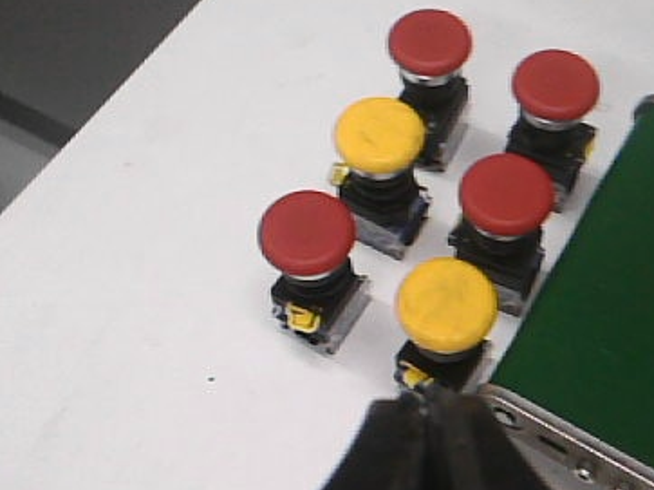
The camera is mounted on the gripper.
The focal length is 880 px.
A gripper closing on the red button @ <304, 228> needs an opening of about 3.7 cm.
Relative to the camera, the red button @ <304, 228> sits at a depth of 34.2 cm.
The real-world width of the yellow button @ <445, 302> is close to 3.7 cm.
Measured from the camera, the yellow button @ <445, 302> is 32.6 cm away.
